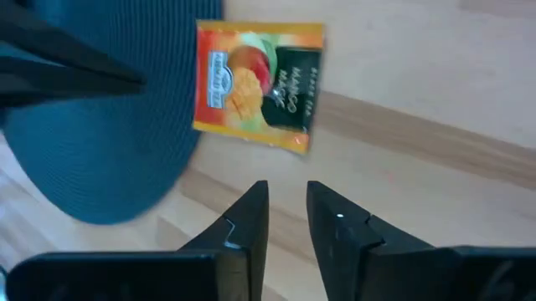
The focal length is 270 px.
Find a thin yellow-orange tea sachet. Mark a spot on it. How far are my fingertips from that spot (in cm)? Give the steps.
Where the fingertips would meet: at (294, 195), depth ≈ 10.9 cm
Thin yellow-orange tea sachet: at (257, 57), depth ≈ 15.1 cm
Ahead = object depth - fingertip depth = 15.1 - 10.9 = 4.2 cm
Right of the fingertips ≈ -1.6 cm
Down from the fingertips ≈ -6.9 cm
Distance = √(ahead² + right² + down²) = √(4.2² + (-1.6)² + (-6.9)²) = 8.2 cm
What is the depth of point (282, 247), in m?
0.167
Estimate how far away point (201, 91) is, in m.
0.173
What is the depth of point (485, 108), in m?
0.108
